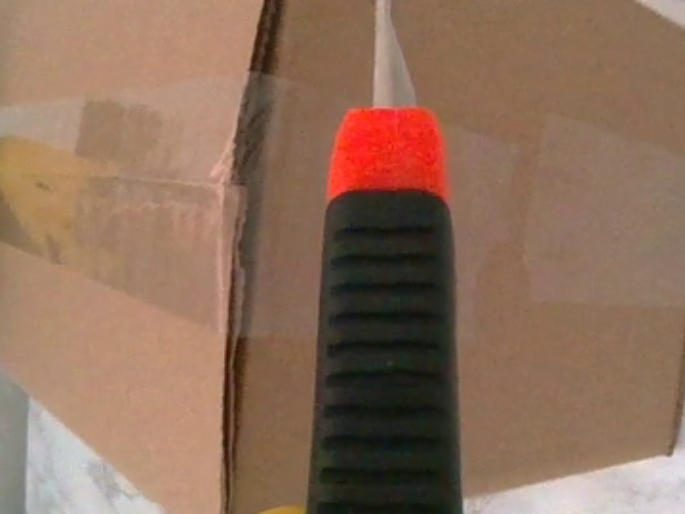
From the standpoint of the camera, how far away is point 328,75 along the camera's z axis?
0.13 meters

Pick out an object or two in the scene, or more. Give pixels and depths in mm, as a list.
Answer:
- utility knife (381, 374): 69 mm

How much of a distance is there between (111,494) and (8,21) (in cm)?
42.9

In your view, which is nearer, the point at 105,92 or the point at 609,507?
the point at 105,92

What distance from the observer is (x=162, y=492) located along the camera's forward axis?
0.496 feet

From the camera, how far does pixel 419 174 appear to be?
76 mm

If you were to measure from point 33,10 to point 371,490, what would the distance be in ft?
0.69

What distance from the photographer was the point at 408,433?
0.07 meters

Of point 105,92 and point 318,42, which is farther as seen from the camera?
point 105,92

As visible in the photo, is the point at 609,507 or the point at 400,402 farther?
the point at 609,507

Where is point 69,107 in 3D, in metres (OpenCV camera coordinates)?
(-0.069, -0.038, 0.194)

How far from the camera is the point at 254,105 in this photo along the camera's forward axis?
125 millimetres

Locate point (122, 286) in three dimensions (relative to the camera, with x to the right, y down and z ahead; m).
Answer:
(-0.048, 0.006, 0.164)

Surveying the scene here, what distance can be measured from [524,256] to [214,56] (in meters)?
0.07

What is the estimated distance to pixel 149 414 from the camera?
15.5 cm

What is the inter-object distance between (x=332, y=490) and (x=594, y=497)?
0.22m

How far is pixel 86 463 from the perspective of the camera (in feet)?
2.05

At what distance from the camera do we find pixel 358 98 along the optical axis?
13.1 centimetres
